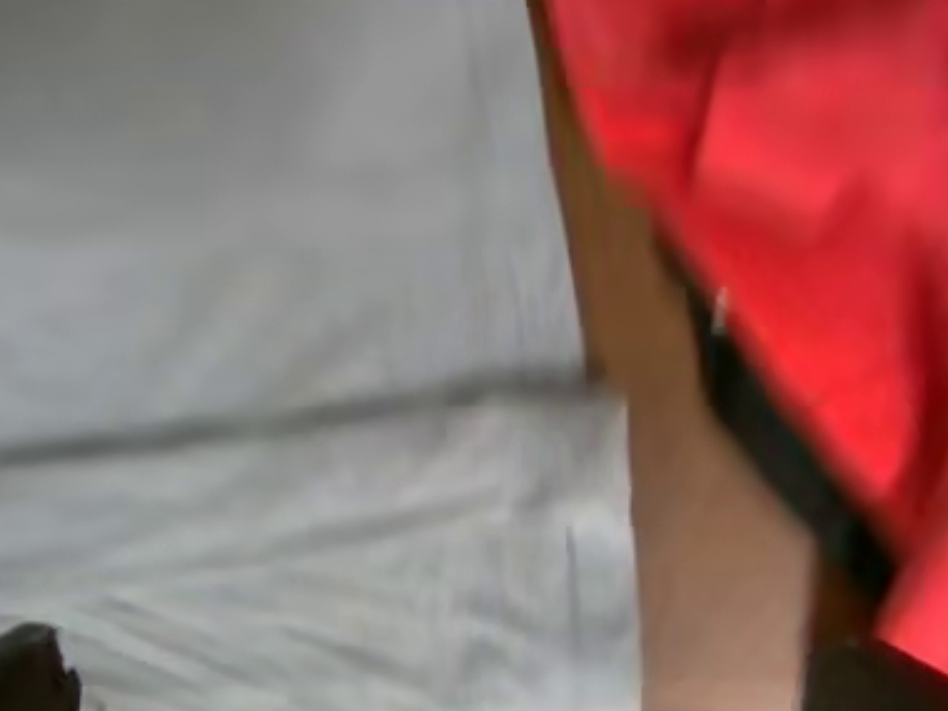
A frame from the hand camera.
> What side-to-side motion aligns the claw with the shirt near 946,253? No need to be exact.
6 in right.
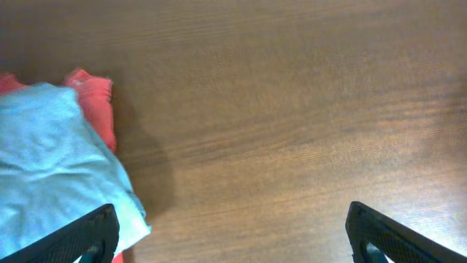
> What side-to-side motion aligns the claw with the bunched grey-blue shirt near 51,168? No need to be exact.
7 in left.
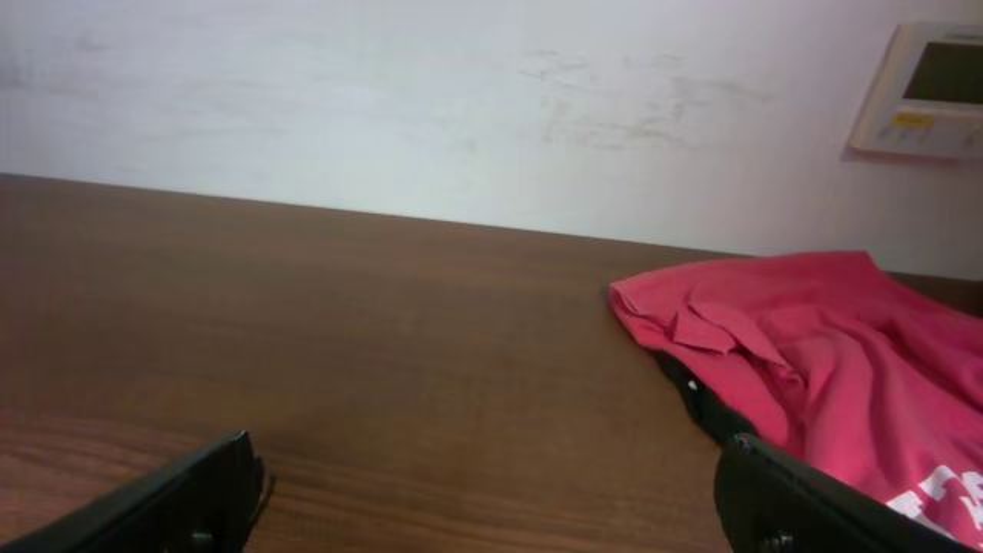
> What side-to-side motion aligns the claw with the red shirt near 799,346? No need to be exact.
9 in right.
